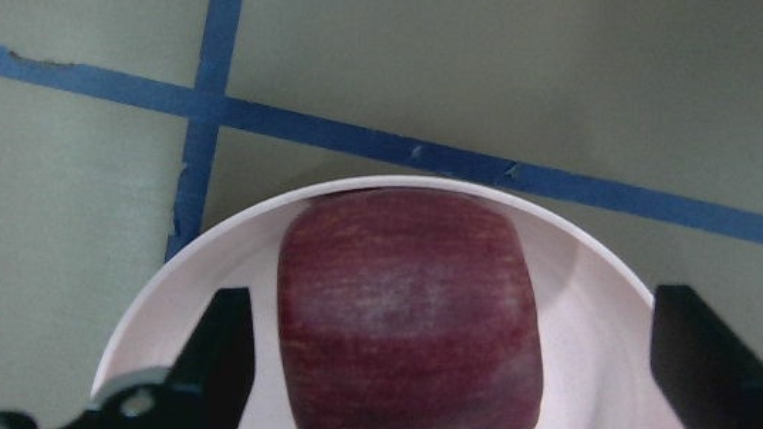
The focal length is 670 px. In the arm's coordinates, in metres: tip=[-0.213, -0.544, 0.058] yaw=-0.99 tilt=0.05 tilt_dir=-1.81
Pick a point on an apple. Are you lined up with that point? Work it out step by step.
Apple: at (411, 354)
Where the gripper would land: (450, 306)
Offset right in the image ≈ -0.010 m
Offset up in the image ≈ -0.006 m
Image right, in the arm's axes = (cos(yaw), sin(yaw)) = (cos(-0.99), sin(-0.99)) = (0.549, -0.836)
Image up, in the arm's axes = (-sin(yaw), cos(yaw)) = (0.836, 0.549)
Move = offset right · image right + offset up · image up = -0.010 · (0.549, -0.836) + (-0.006) · (0.836, 0.549) = (-0.011, 0.005) m
Goal = tip + move = (-0.213, -0.544) + (-0.011, 0.005) = (-0.224, -0.539) m
Length of the move = √((-0.011)² + 0.005²) = 0.012 m
Lined up (within 0.02 m)? 0.012 < 0.02, so yes
